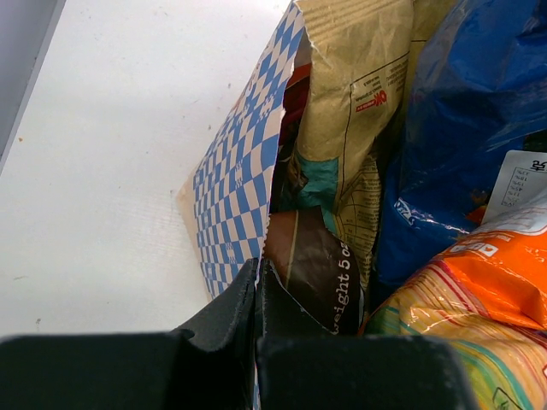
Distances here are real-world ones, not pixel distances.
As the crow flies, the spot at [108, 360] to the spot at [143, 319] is 13.8 in.
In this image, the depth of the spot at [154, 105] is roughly 15.3 in.
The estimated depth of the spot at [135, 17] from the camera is 16.0 in.
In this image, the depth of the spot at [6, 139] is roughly 14.4 in.
